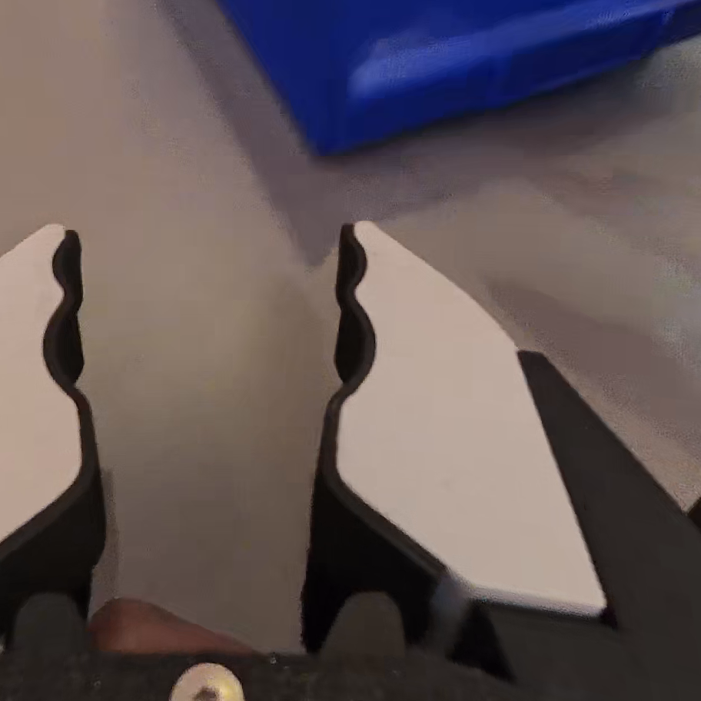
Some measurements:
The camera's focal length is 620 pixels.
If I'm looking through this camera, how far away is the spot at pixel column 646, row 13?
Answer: 0.239 meters.
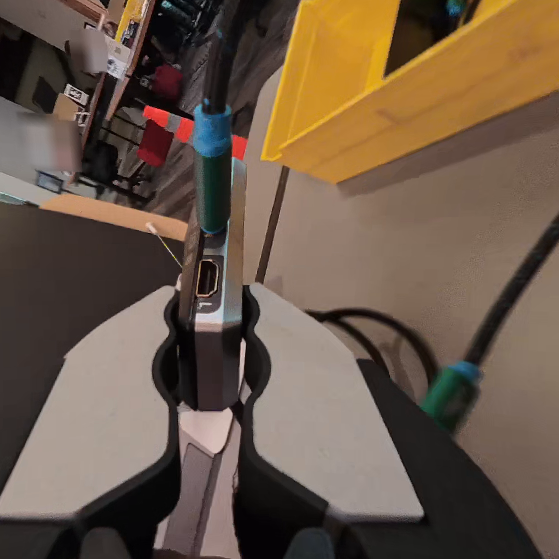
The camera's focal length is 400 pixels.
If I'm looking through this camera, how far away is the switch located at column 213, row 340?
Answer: 0.104 meters.
